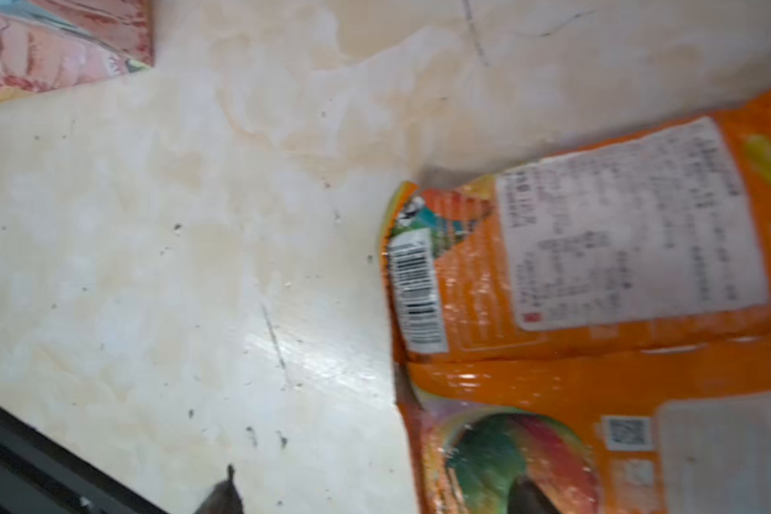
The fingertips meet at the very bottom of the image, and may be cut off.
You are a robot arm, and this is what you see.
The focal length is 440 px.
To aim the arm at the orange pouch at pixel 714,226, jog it 9 cm to the right and 4 cm up.
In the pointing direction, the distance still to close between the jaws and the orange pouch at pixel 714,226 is 4 cm.
